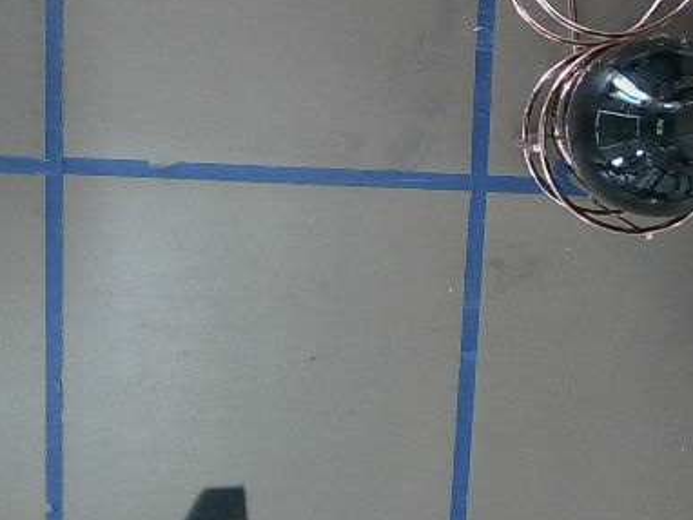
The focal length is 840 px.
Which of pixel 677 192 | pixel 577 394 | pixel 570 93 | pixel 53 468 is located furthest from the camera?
pixel 53 468

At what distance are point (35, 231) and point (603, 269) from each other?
0.332 meters

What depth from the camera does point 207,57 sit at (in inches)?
18.91

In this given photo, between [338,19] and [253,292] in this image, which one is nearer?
[338,19]

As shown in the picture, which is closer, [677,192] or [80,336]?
[677,192]

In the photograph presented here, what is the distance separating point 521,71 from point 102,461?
0.342 meters

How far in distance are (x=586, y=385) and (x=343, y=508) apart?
166 millimetres

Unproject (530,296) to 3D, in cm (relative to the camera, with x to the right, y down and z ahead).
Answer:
(10.9, 2.2, 49.1)

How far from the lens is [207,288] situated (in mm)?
509

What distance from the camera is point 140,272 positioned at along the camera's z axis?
51.0 cm

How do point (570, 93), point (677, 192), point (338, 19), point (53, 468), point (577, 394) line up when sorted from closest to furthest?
point (677, 192) < point (570, 93) < point (338, 19) < point (577, 394) < point (53, 468)

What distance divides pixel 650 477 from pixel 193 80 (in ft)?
1.184

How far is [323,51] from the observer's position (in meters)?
0.473

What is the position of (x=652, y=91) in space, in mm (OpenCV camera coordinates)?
(109, -60, 286)

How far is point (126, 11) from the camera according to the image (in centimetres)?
48.0

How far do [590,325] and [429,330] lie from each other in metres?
0.096

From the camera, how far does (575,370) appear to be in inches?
19.61

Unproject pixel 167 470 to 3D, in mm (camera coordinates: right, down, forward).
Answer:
(-106, 126, 534)

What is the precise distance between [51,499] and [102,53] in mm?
271

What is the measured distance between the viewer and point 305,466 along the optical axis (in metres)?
0.526

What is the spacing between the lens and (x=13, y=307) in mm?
522

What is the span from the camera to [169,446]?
531mm
